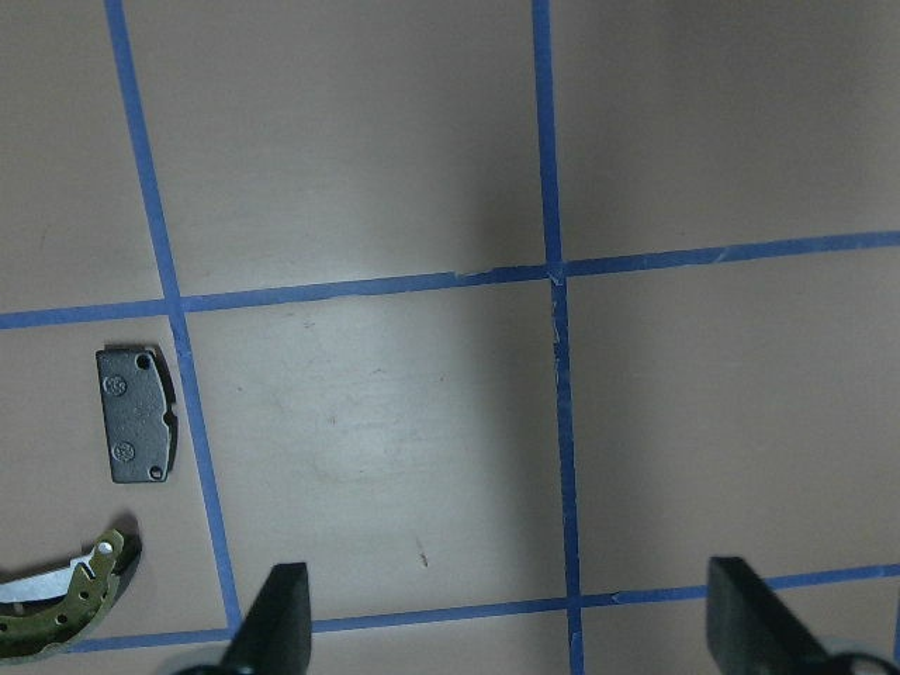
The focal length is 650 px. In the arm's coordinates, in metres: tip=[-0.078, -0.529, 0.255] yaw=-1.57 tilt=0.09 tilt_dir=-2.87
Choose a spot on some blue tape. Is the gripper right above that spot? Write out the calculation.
Blue tape: pixel (211, 509)
Where the gripper would land: (466, 349)
Error right in the image ≈ -0.174 m
Error up in the image ≈ -0.109 m
Image right, in the arm's axes = (cos(yaw), sin(yaw)) = (cos(-1.57), sin(-1.57)) = (0.001, -1.000)
Image up, in the arm's axes = (-sin(yaw), cos(yaw)) = (1.000, 0.001)
Move = error right × image right + error up × image up = -0.174 × (0.001, -1.000) + (-0.109) × (1.000, 0.001) = (-0.109, 0.174) m
Target = tip + move = (-0.078, -0.529) + (-0.109, 0.174) = (-0.187, -0.355) m
Length of the move = √((-0.109)² + 0.174²) = 0.205 m
Lined up (within 0.02 m)? 0.205 ≥ 0.02, so no
